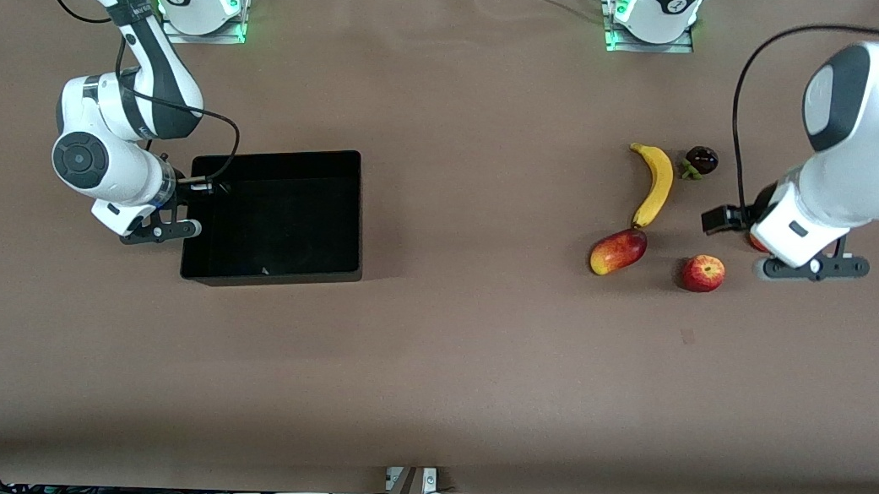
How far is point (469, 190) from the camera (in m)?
1.144
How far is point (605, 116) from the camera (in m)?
1.199
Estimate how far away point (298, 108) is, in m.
1.202
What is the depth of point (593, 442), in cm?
98.6
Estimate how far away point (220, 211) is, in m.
1.125
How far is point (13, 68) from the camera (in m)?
1.233
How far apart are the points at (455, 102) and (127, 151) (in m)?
0.690
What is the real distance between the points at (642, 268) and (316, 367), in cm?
66.1
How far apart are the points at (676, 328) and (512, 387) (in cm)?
33.8
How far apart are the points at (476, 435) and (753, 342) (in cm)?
55.5
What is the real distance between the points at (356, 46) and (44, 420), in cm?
96.3
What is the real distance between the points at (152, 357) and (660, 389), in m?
0.946
